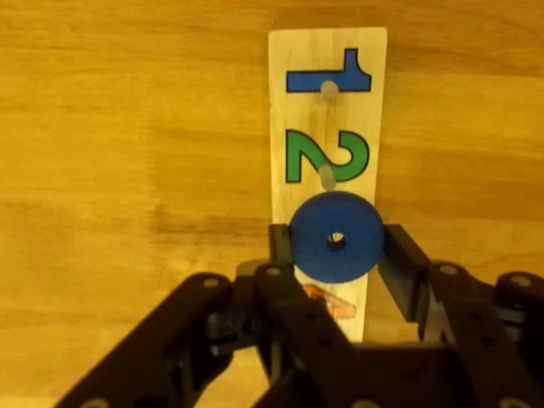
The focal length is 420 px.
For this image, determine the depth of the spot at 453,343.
It's 3.7 inches away.
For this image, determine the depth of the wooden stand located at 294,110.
It's 8.0 inches away.
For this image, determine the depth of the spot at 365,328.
It's 10.1 inches away.
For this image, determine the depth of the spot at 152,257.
It's 9.5 inches away.
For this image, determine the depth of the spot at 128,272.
It's 9.7 inches away.
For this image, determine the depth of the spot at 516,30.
It's 7.6 inches away.
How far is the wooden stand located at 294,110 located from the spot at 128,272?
5.4 inches or so.
